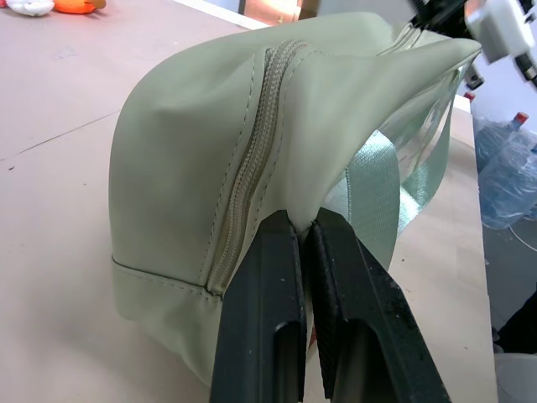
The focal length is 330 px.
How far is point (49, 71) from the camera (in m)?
0.363
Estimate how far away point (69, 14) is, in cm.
50.7
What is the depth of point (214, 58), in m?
0.114
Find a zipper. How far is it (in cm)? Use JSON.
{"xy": [278, 58], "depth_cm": 9.9}
